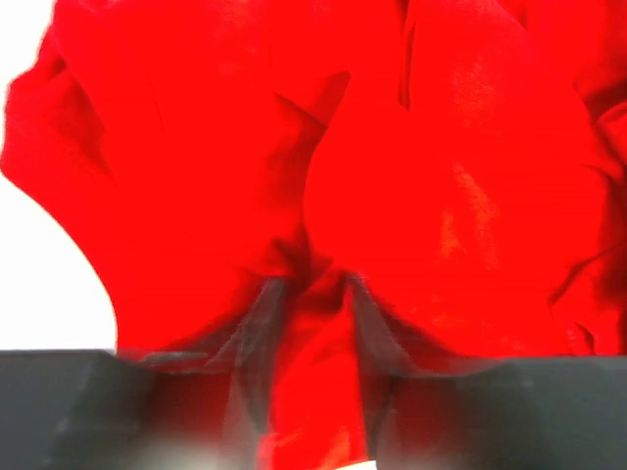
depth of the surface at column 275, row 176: 16 centimetres
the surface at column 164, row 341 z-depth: 16 centimetres
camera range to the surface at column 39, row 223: 16 centimetres
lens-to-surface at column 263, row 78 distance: 16 centimetres
